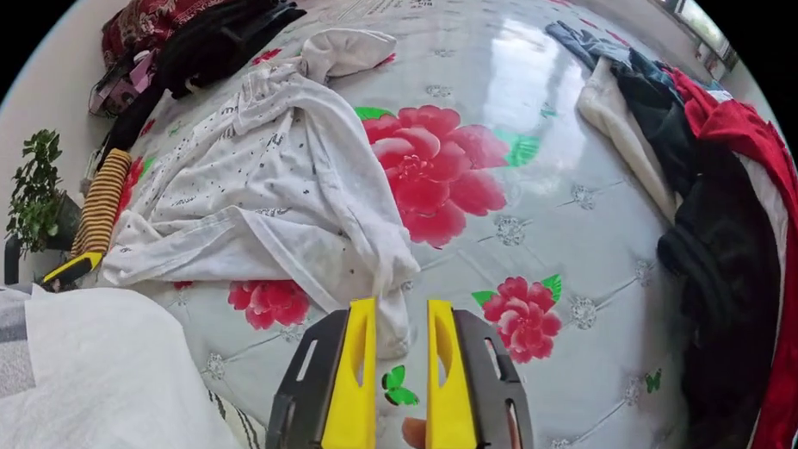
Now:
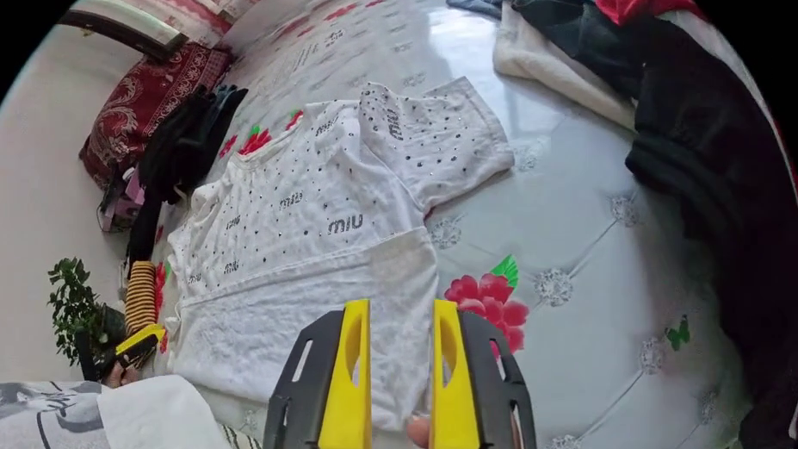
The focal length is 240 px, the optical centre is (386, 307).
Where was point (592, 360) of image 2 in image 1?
[594, 381]
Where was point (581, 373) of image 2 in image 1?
[584, 389]
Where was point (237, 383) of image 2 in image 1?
[206, 322]
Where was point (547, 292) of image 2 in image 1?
[578, 315]
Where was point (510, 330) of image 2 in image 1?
[542, 338]
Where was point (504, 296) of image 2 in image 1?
[545, 307]
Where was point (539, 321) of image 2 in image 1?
[565, 337]
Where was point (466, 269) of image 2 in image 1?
[520, 271]
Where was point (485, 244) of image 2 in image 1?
[540, 256]
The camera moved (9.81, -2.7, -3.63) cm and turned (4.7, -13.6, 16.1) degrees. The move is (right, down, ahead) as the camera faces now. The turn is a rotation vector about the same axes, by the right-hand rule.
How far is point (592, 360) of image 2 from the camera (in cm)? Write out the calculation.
Match in image 1: (594, 381)
Lens distortion: too large to triangulate
Depth by eye ≈ 17.3 cm
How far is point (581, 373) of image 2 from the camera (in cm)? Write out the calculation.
Match in image 1: (584, 389)
Lens distortion: too large to triangulate
Depth by eye ≈ 17.6 cm
